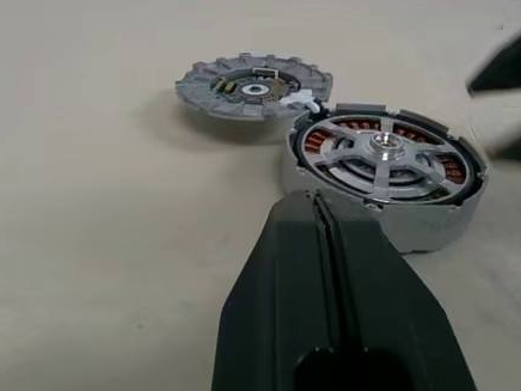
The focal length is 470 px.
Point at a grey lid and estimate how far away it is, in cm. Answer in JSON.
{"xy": [243, 86], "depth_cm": 28.1}
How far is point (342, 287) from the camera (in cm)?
6.7
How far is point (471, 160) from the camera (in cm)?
21.9
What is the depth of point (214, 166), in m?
0.243
